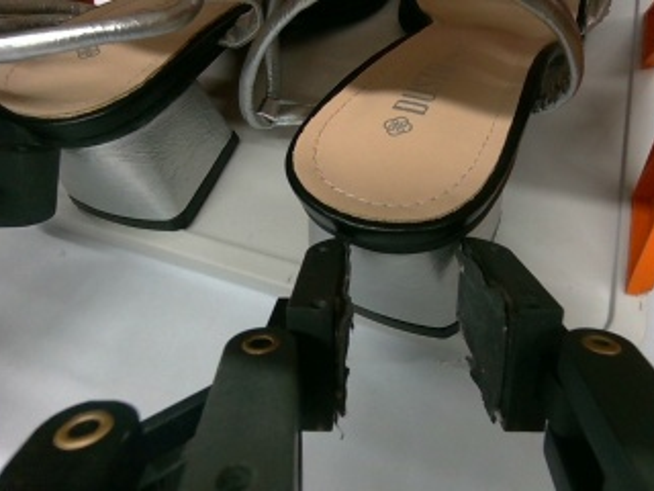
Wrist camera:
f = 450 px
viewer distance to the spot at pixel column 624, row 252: 134 millimetres
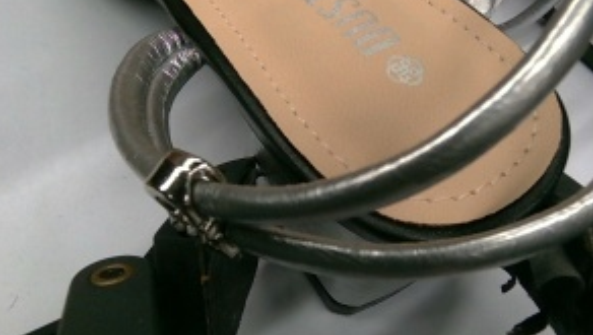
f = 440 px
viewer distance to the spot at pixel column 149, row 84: 83 millimetres
